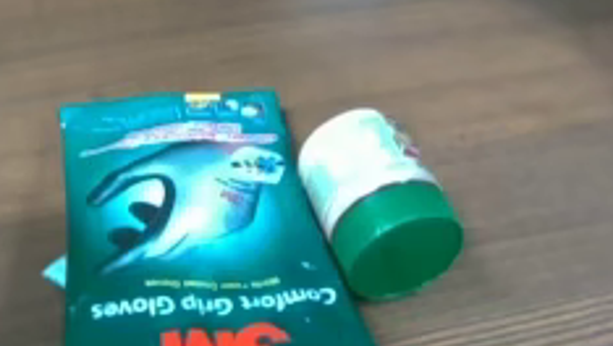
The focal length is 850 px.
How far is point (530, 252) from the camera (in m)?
0.486
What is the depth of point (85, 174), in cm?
46.7
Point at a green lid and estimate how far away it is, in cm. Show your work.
Pixel: (396, 239)
Edge pixels: (341, 268), (451, 213)
Apparent span = √((451 − 341)² + (268 − 213)²) = 123 px
True span ≈ 6.1 cm
Distance from the camera = focal length × true span / apparent span = 850 × 6.1 / 123 = 42.2 cm
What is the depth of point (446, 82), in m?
0.598
